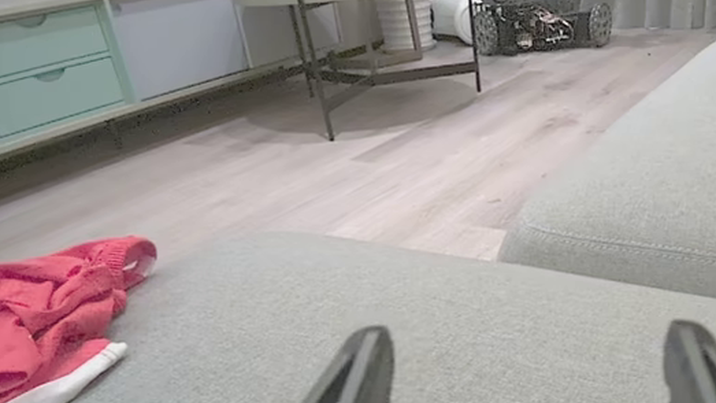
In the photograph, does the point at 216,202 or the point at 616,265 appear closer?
the point at 616,265

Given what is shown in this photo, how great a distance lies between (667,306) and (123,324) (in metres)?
0.39

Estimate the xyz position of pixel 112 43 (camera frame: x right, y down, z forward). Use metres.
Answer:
(-0.738, -0.479, 2.395)

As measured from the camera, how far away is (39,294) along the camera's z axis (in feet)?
1.67

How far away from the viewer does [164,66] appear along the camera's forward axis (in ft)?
8.34

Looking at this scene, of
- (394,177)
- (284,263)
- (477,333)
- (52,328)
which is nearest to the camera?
(477,333)

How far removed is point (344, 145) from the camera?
226.4 cm

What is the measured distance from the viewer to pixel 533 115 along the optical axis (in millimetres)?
2270

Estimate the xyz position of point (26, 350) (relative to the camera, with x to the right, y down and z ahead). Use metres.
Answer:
(-0.196, 0.092, 0.451)

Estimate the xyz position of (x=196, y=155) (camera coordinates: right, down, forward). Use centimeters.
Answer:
(-50.4, -13.8, 239.3)

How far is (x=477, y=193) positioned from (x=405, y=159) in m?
0.39

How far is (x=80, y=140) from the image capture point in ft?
9.10

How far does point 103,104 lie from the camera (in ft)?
7.86

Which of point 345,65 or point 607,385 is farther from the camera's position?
point 345,65

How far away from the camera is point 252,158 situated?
2.27 m

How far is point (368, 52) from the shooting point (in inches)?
142.63

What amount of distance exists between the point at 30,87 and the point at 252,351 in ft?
6.61

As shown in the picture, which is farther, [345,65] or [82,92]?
[345,65]

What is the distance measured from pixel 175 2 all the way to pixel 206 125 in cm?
44.9

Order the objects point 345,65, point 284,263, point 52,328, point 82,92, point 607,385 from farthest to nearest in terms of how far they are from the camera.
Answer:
point 345,65 → point 82,92 → point 284,263 → point 52,328 → point 607,385

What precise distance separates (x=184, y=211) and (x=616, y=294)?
62.56 inches

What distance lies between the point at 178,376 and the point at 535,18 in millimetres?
3203

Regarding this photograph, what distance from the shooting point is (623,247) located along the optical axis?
23.33 inches
